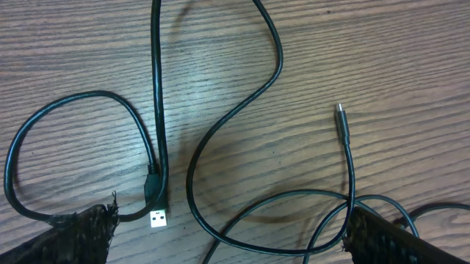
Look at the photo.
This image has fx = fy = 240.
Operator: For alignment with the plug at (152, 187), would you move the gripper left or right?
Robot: left
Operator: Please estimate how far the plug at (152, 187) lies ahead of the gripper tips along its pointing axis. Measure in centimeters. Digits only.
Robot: 7.5
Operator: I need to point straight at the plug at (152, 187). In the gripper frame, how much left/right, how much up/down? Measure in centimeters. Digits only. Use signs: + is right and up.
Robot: (-6.2, -4.4)
